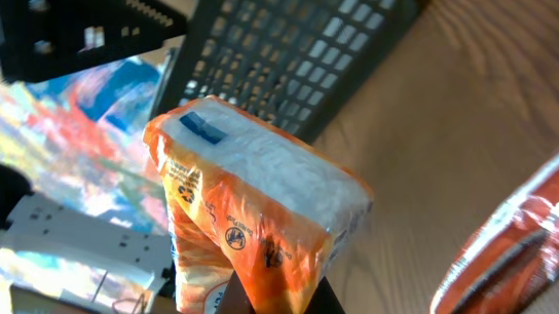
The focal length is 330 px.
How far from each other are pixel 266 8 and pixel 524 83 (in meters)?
0.30

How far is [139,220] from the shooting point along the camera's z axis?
61.96 inches

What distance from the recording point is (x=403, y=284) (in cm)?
30.2

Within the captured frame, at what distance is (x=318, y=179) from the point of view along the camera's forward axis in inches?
2.70

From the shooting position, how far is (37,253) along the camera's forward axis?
39.1 centimetres

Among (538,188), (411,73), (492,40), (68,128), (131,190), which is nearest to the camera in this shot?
(538,188)

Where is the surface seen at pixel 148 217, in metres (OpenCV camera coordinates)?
(-0.625, 0.287, 1.561)

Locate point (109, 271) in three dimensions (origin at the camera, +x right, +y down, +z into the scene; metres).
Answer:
(-0.221, 0.149, 0.421)

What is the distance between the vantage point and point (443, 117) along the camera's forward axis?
13.53 inches

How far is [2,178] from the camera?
403 mm

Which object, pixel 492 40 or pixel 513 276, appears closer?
pixel 513 276

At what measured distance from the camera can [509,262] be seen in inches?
8.32

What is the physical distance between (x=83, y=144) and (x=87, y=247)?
103.2 centimetres

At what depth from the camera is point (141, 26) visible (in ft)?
0.64

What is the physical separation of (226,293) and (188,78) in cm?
45.6

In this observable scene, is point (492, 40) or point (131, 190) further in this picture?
point (131, 190)

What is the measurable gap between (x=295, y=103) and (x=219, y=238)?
0.49 meters

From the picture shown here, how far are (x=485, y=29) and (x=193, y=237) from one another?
0.38 m

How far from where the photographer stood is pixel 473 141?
0.30 m

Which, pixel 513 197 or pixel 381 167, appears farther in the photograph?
pixel 381 167

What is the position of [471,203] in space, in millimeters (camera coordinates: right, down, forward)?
(156, 38, 274)

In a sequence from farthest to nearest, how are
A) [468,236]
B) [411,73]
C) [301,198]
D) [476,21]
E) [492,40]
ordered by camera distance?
[411,73], [476,21], [492,40], [468,236], [301,198]

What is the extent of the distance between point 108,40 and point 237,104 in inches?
13.67
